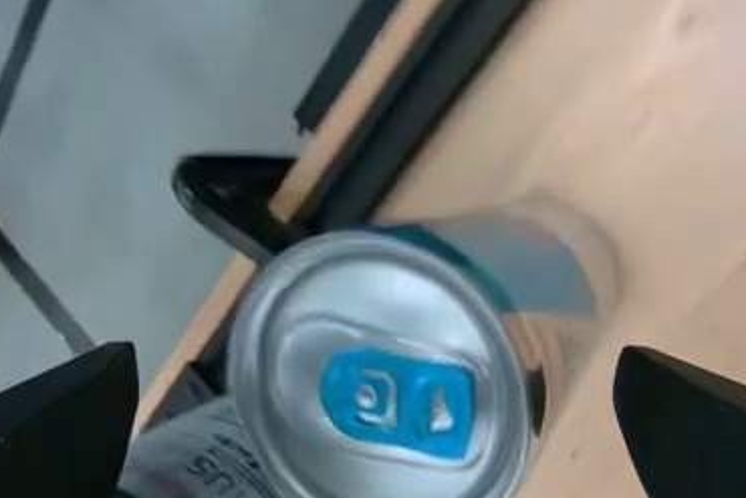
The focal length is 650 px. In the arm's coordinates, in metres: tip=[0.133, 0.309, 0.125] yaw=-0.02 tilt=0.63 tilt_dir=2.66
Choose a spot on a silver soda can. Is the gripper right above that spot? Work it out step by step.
Silver soda can: pixel (386, 404)
Spot straight below the gripper: (366, 384)
Offset right in the picture ≈ 0.007 m
Offset up in the picture ≈ 0.000 m
Picture right, in the arm's axes = (cos(yaw), sin(yaw)) = (cos(-0.02), sin(-0.02)) = (1.000, -0.020)
Picture up, in the arm's axes = (-sin(yaw), cos(yaw)) = (0.020, 1.000)
Move = offset right × picture right + offset up × picture up = 0.007 × (1.000, -0.020) + 0.000 × (0.020, 1.000) = (0.007, 0.000) m
New position = tip + move = (0.133, 0.309) + (0.007, 0.000) = (0.140, 0.309) m
Distance to move = √(0.007² + 0.000²) = 0.007 m
Lined up (within 0.02 m)? 0.007 < 0.02, so yes
